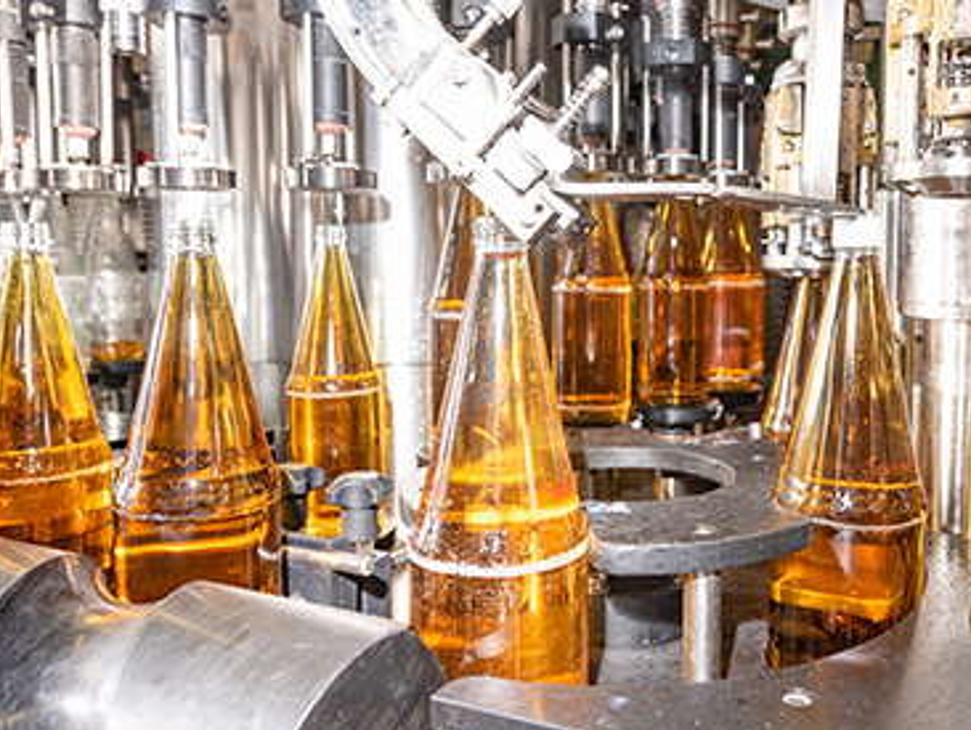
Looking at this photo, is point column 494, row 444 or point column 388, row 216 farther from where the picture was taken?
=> point column 388, row 216
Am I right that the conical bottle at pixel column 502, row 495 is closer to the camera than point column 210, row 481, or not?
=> yes
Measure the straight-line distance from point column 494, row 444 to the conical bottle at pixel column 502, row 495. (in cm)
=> 2.5 cm
